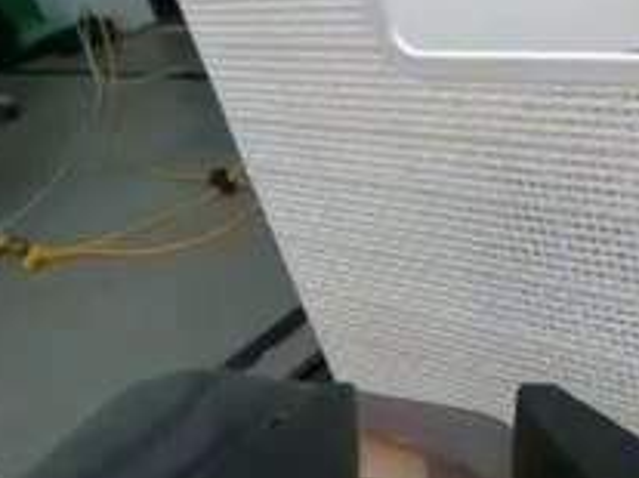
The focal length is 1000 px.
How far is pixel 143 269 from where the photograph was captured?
7.691 ft

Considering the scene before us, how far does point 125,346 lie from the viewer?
206.1 centimetres

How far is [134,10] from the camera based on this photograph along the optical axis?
14.834 feet

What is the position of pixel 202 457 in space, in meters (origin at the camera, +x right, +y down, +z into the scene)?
(-0.041, 0.076, 0.347)

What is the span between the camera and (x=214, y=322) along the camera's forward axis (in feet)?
6.74

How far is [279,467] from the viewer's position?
8.2 cm

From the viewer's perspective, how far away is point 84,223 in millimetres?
2686

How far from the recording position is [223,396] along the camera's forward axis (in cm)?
35.9

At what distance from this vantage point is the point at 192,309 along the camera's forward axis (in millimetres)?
2116

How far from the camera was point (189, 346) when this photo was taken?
199.2cm
